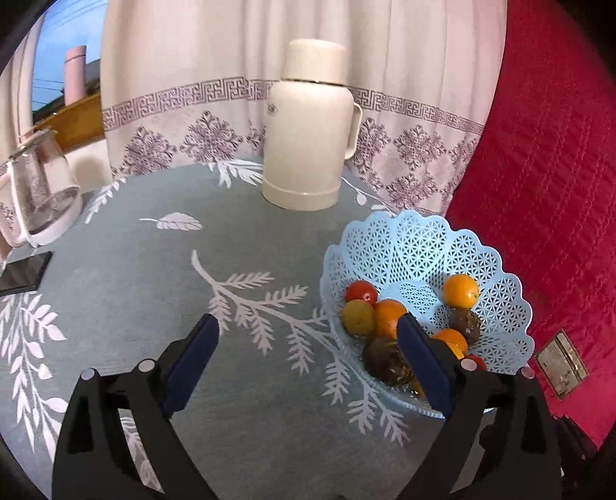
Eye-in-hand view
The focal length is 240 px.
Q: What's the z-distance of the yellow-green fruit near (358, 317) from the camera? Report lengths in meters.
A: Roughly 0.164 m
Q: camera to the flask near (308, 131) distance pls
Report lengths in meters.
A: Roughly 0.274 m
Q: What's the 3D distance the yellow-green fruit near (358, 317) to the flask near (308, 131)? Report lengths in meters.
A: Roughly 0.231 m
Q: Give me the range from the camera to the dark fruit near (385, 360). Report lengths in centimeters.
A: Roughly 13.5 cm
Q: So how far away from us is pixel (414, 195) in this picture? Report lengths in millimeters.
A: Roughly 724 mm
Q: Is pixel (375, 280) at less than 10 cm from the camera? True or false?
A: False
